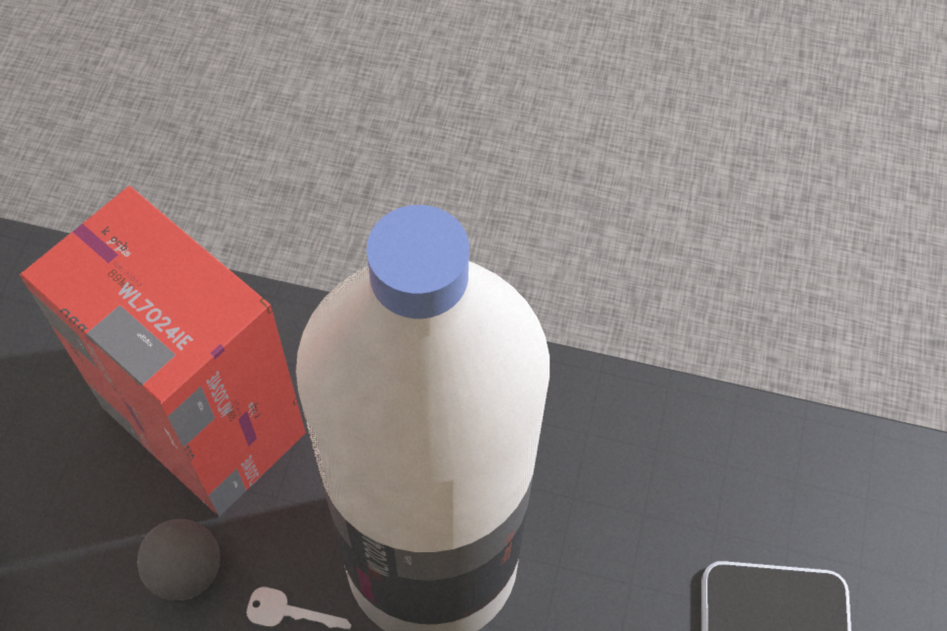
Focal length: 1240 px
| lens-to-surface at x=427, y=490 distance | 41.8 cm. |
| lens-to-box at x=172, y=346 distance | 52.7 cm. |
| lens-to-surface at x=42, y=47 distance | 196.8 cm. |
